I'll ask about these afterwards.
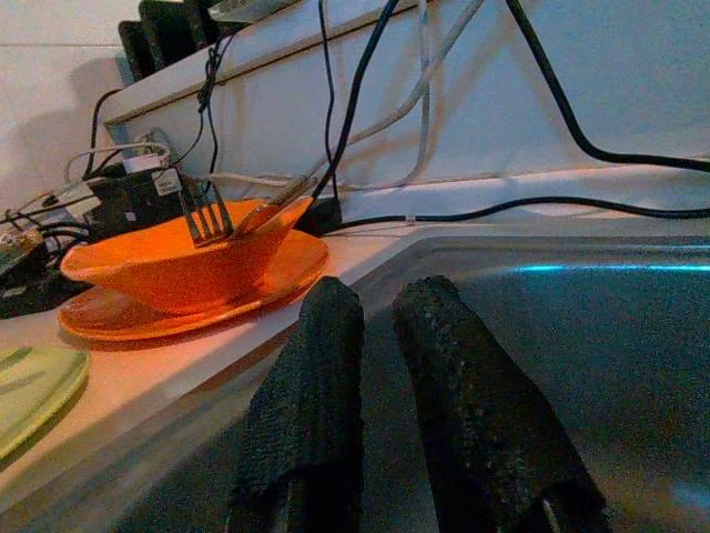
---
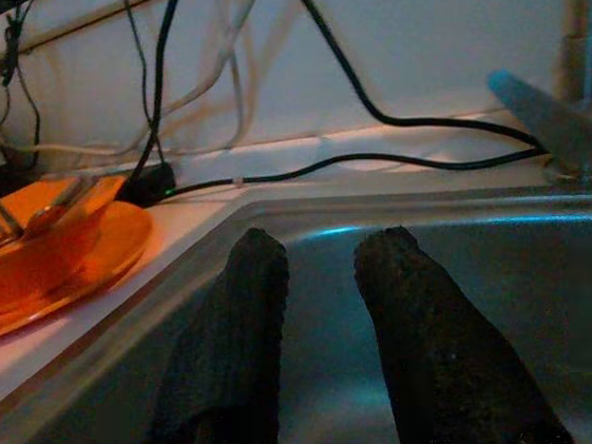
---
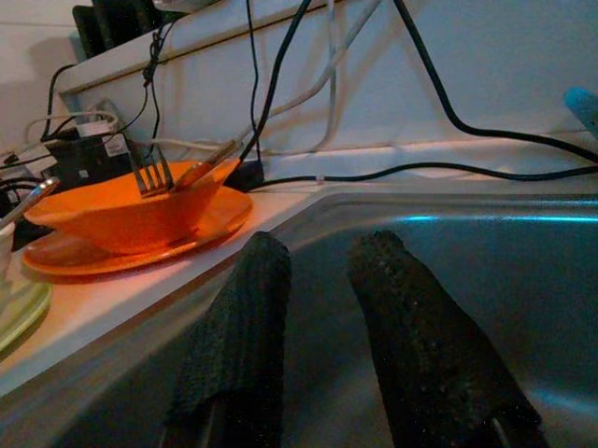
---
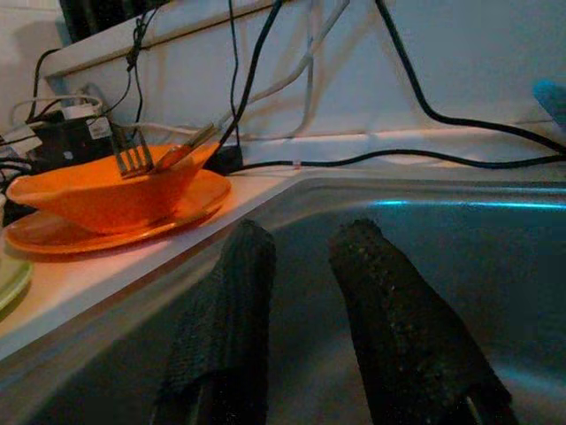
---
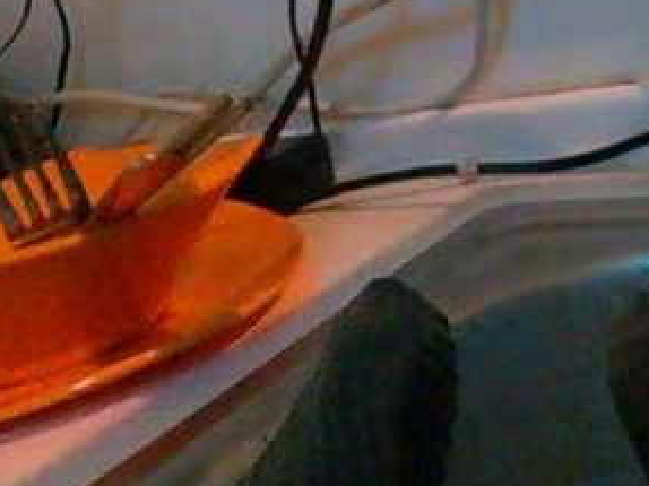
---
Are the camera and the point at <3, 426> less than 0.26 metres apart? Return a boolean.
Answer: false
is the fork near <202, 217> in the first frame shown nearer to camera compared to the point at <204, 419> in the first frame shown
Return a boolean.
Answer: false
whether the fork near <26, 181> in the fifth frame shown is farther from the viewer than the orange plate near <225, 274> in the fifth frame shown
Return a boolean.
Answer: false
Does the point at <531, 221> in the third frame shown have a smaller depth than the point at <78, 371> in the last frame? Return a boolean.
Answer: true
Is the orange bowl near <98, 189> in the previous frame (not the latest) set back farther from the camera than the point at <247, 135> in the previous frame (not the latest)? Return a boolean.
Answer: false
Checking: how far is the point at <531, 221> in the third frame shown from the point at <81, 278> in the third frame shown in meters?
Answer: 0.369
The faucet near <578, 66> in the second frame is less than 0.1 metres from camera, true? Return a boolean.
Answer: false
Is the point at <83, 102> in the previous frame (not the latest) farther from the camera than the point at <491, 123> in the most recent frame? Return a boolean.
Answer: true
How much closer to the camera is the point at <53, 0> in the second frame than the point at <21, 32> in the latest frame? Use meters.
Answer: 0.261
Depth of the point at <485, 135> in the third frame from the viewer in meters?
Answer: 0.305
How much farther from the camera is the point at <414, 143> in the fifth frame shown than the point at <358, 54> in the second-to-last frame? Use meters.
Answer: 0.113
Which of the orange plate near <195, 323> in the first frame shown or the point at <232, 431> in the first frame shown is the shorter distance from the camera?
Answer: point at <232, 431> in the first frame shown
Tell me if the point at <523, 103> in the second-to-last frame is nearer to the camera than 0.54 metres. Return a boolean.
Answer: true
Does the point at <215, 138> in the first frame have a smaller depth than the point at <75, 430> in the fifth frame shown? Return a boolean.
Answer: false
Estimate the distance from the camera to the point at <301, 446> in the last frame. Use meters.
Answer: 0.072
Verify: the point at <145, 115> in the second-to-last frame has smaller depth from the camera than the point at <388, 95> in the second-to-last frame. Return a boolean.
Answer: false
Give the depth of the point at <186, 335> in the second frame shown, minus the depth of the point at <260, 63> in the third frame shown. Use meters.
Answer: -0.399
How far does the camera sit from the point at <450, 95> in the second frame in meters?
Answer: 0.327
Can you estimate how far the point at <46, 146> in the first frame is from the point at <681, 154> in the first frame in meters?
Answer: 0.835
